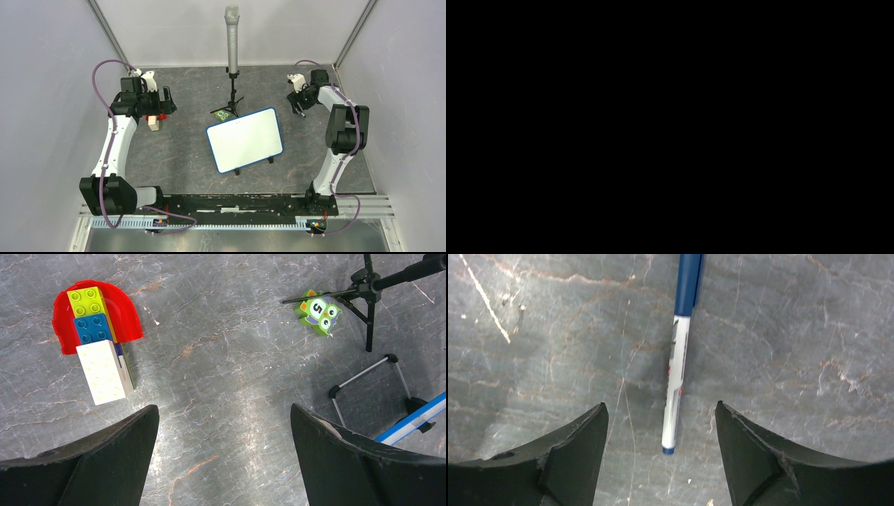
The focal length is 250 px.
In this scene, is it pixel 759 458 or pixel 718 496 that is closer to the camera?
pixel 759 458

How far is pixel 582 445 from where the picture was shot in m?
0.10

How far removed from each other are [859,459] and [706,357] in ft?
0.56

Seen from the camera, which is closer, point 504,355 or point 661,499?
point 504,355

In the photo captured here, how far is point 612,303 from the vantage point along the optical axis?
15.3 cm

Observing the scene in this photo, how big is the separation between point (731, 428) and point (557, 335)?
119 millimetres

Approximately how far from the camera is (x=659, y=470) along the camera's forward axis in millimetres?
200

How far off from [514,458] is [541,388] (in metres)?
0.11

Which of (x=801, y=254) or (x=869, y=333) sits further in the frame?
(x=869, y=333)

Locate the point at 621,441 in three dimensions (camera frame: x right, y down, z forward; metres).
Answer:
(-0.037, 0.046, 0.187)

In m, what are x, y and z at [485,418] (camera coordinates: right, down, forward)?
(-0.130, 0.027, 0.169)

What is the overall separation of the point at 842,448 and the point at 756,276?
0.16 m

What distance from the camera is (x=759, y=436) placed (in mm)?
93

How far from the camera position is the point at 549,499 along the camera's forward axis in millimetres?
72

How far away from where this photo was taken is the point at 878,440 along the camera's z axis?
0.21 meters

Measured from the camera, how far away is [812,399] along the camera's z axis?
19.3 centimetres

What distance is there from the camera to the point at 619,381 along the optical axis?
170 millimetres

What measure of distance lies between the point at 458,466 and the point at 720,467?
0.19 m

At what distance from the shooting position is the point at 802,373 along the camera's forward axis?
0.604 ft

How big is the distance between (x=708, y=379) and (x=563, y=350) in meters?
0.10

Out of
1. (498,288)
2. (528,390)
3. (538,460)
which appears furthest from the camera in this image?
(528,390)

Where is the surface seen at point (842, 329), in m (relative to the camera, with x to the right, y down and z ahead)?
(0.120, -0.035, 0.176)

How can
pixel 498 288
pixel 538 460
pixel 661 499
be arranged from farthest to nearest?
pixel 661 499, pixel 498 288, pixel 538 460
